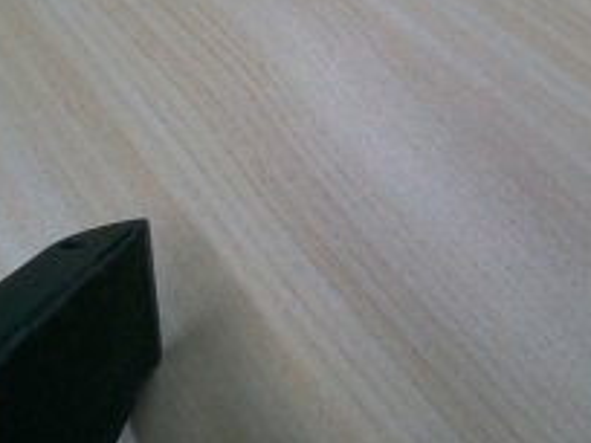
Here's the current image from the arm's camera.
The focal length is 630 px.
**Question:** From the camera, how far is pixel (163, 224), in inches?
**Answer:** 4.4 inches from the camera.

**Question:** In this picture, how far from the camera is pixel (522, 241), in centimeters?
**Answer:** About 10.1 centimeters.

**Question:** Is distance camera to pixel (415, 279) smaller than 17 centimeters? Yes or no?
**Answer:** Yes

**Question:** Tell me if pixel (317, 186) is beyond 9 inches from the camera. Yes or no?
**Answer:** No

